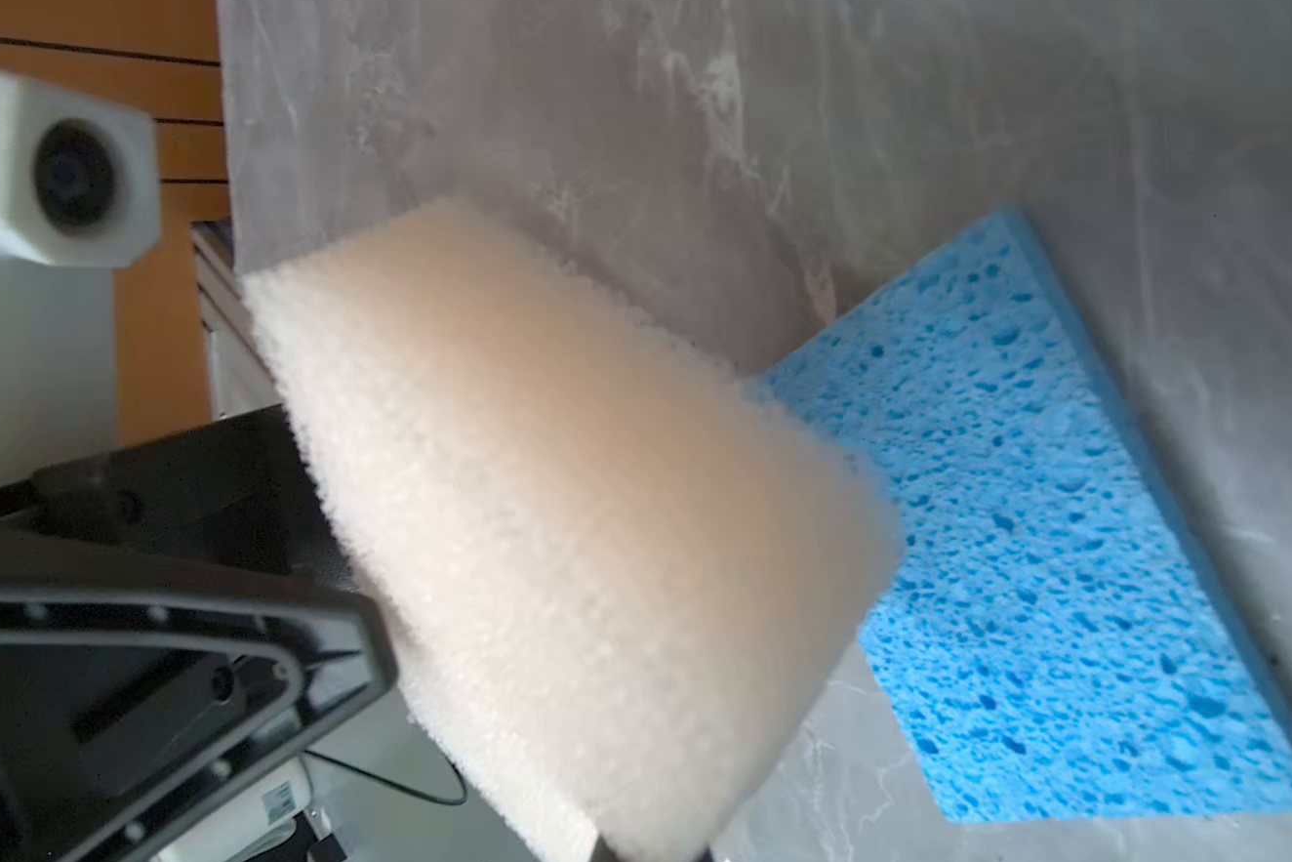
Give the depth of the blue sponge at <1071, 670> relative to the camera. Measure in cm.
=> 14.1
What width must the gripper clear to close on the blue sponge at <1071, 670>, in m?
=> 0.075
